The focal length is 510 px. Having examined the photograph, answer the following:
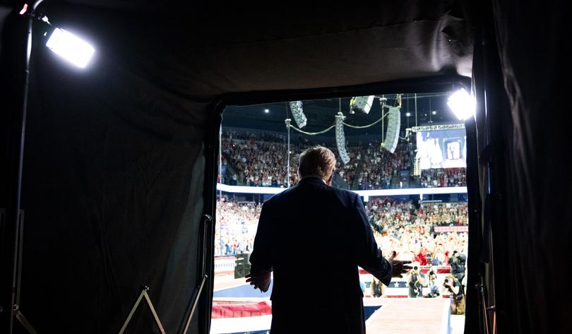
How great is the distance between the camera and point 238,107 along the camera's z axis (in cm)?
2439

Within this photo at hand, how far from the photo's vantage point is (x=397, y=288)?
11891mm

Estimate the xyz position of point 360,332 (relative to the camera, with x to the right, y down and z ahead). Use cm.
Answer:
(31, 69, 212)

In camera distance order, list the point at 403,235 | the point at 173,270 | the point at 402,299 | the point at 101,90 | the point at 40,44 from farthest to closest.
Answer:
the point at 403,235 → the point at 402,299 → the point at 173,270 → the point at 101,90 → the point at 40,44

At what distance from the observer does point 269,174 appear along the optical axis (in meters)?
25.4

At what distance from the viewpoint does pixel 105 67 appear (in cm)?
268

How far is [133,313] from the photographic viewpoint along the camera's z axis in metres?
2.92

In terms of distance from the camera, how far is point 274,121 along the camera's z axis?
89.0 ft

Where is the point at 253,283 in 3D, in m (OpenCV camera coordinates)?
(-0.15, 0.54, 2.35)

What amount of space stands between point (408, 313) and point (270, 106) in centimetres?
2100

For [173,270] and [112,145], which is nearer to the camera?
[112,145]

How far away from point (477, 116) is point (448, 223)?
2107 centimetres

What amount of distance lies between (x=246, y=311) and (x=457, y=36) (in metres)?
6.53

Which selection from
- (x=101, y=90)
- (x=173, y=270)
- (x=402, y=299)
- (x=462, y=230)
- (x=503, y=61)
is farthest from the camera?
(x=462, y=230)

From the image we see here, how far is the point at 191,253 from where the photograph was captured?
11.6 feet

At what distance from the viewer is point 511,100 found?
54.4 inches

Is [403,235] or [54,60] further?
[403,235]

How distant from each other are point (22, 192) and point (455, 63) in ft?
7.89

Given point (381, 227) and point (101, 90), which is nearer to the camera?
point (101, 90)

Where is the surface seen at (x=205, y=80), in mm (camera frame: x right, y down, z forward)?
(-521, -555, 3270)

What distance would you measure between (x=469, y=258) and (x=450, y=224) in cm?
2039

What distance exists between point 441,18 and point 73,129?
71.7 inches

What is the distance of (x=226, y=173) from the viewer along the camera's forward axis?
23.0 m
